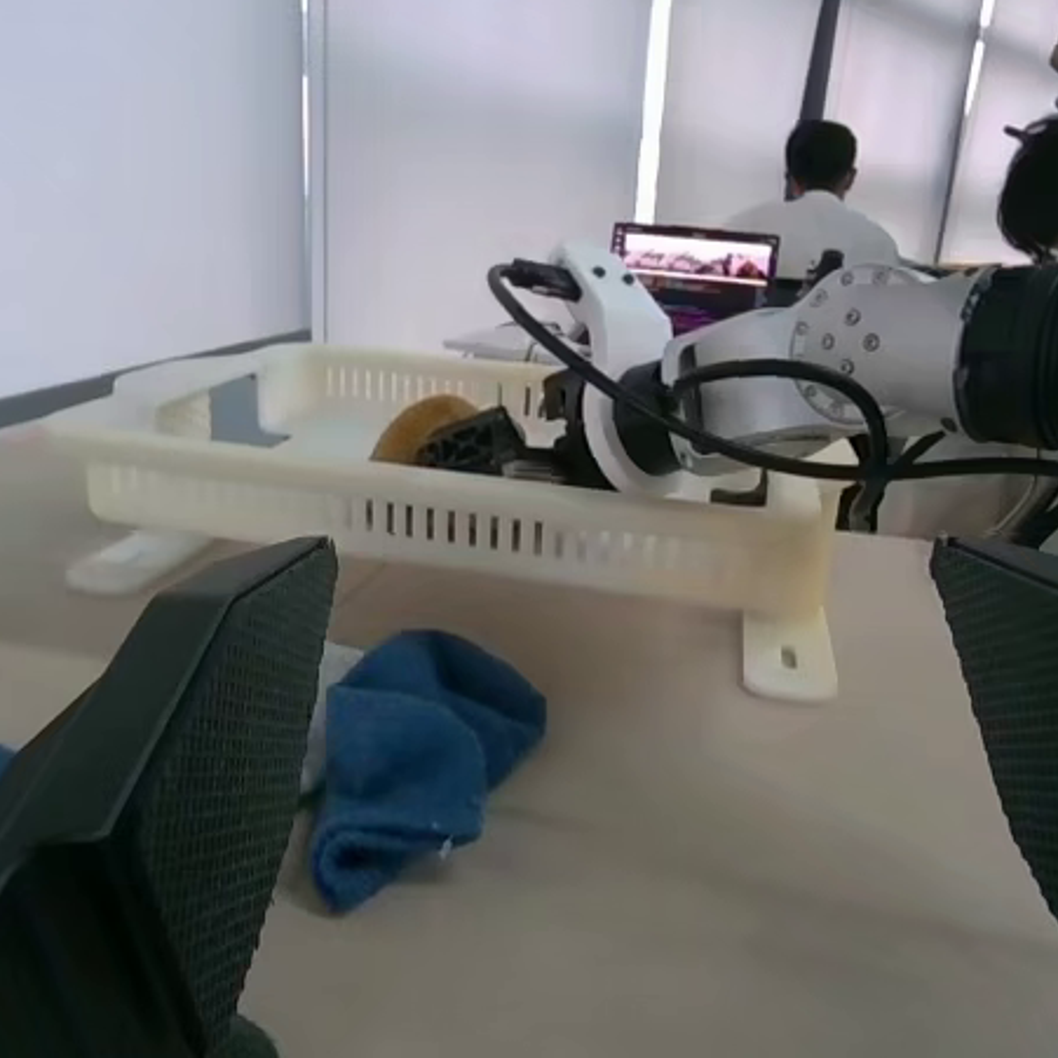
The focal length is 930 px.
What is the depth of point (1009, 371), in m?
0.287
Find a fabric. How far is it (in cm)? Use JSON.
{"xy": [435, 719], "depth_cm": 32.6}
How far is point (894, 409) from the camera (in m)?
0.321
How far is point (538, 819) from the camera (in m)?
0.329
